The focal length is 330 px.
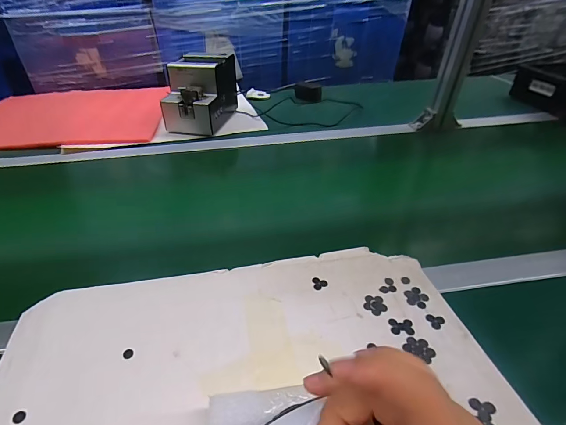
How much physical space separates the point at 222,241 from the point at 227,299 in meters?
0.862

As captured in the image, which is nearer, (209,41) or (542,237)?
(209,41)

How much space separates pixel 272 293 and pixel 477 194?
1500 mm

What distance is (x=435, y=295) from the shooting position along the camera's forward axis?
41.6 centimetres

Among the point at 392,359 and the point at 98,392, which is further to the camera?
the point at 98,392

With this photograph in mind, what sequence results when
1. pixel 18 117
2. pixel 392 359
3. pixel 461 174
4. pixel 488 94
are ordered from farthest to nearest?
pixel 461 174 → pixel 488 94 → pixel 18 117 → pixel 392 359

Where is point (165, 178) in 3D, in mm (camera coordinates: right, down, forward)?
(-437, -125, 1171)

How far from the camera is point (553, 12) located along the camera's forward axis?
4.355ft

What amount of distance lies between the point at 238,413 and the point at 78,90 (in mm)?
1109

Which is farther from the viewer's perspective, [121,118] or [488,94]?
[488,94]

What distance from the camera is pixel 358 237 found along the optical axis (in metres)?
1.109

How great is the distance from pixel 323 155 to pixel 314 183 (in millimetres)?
104

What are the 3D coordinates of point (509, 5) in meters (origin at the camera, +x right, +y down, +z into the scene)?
(0.811, -0.750, 1.288)

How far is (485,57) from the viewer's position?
136.1 cm

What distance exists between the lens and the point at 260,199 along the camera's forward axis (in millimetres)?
1268

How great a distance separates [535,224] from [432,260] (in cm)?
72.2

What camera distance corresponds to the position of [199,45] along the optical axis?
40.19 inches

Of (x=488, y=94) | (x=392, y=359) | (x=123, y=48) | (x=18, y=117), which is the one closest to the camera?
(x=392, y=359)

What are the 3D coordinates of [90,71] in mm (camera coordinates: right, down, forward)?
(-605, -444, 975)

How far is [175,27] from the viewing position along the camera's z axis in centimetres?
99.0

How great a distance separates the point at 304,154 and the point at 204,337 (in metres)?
0.948

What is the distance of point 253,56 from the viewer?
42.75 inches

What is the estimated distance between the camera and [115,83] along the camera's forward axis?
3.311 feet
